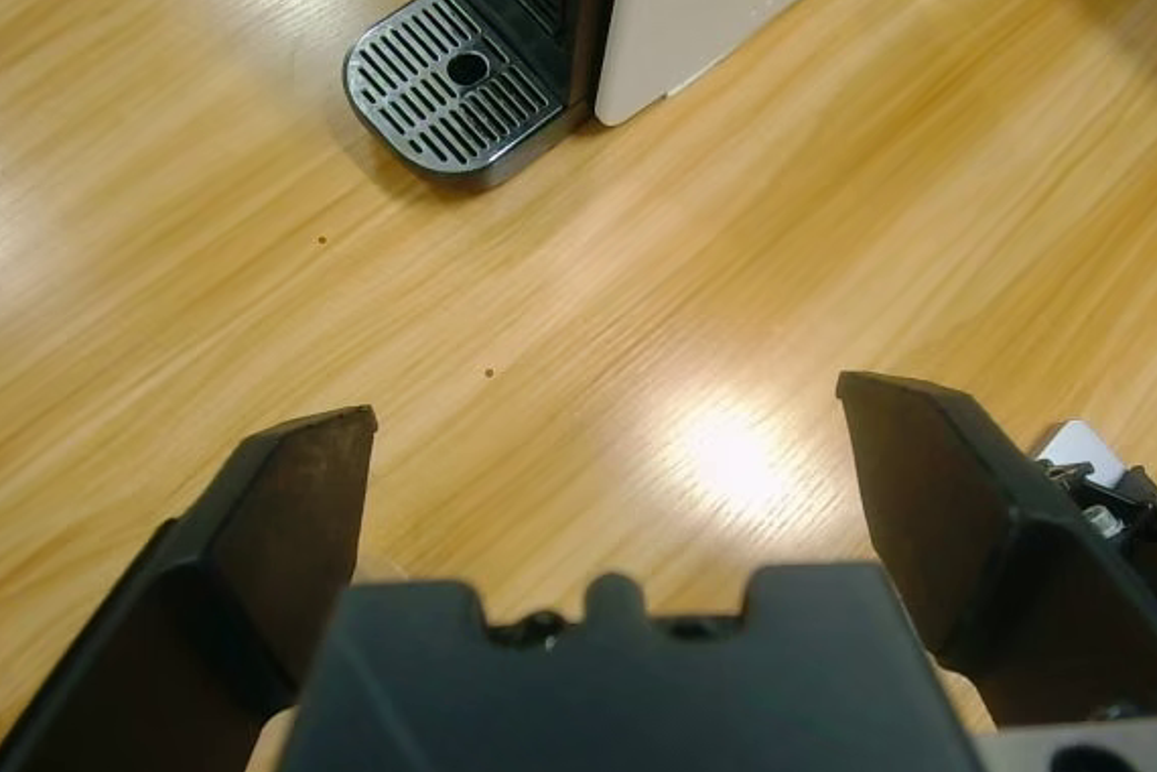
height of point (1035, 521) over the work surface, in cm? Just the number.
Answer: 21.3
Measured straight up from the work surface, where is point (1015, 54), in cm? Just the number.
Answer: 0.0
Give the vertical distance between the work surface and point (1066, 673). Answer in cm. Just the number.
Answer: 21.1
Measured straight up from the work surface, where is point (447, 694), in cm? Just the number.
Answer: 22.4
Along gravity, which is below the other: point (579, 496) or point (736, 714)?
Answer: point (579, 496)
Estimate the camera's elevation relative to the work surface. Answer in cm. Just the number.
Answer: 27.6
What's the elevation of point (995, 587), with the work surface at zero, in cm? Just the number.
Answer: 20.5
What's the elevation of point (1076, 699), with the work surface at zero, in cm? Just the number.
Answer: 21.2
